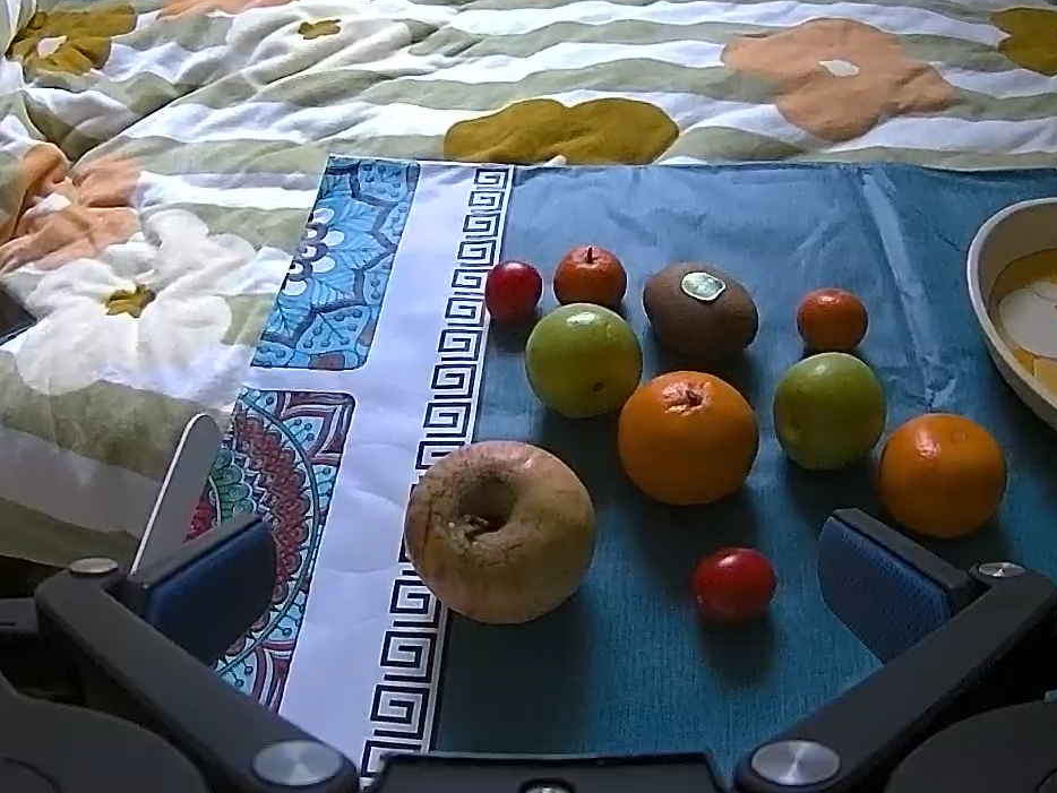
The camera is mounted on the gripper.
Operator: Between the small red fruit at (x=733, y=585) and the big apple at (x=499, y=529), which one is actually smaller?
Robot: The small red fruit
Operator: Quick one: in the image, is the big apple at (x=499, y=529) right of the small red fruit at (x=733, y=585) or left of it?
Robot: Left
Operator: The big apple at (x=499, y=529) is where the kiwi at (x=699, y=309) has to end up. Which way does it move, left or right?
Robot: Left
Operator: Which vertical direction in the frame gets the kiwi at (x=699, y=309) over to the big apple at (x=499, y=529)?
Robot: Down
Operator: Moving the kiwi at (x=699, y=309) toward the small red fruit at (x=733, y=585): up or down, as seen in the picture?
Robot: Down
